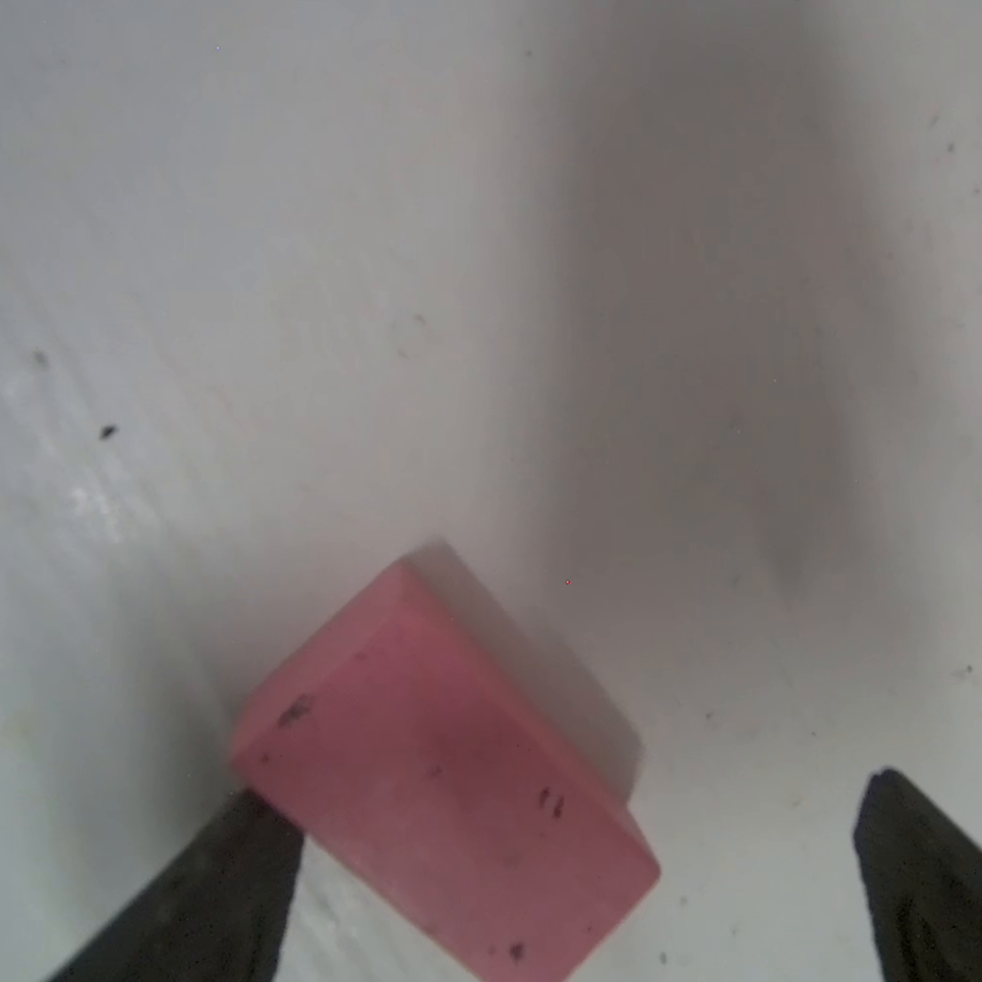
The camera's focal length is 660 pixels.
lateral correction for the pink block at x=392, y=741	Left.
